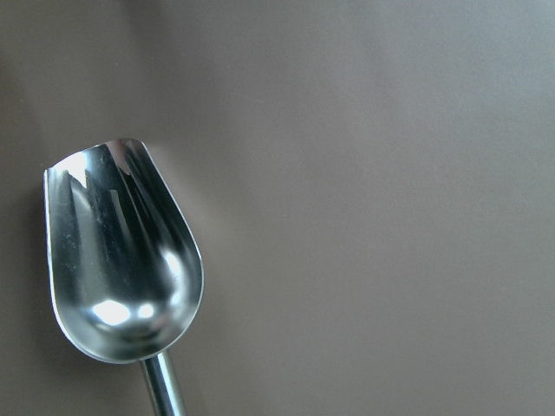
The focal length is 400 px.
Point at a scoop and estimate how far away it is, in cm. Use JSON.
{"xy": [126, 264], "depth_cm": 26.2}
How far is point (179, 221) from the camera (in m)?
0.26
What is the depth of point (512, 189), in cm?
29.1
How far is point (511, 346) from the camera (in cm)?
29.7
